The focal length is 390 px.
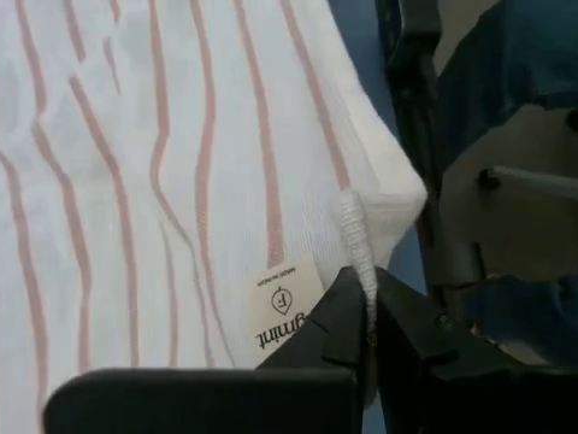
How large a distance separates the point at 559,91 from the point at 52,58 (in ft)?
1.877

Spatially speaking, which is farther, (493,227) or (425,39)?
(493,227)

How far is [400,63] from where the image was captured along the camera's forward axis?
26.2 centimetres

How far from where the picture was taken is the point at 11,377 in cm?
23.4

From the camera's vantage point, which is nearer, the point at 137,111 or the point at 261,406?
the point at 261,406

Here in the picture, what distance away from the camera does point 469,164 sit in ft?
3.599

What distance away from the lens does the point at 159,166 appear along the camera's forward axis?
0.255 m

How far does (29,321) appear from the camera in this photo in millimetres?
244

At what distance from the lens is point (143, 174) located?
0.842 feet

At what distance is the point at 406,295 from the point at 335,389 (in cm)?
5.0

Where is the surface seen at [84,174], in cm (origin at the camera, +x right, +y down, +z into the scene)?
(-13.1, -2.8, 26.4)

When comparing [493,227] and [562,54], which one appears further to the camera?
[493,227]

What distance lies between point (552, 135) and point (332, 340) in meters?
1.356

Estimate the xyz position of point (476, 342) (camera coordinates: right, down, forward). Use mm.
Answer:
(30, 21, 61)

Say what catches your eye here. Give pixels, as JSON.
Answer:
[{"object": "printed label", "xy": [284, 306]}]

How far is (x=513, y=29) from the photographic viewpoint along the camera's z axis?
507mm

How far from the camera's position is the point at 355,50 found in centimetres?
30.3

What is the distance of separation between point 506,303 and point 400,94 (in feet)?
1.416
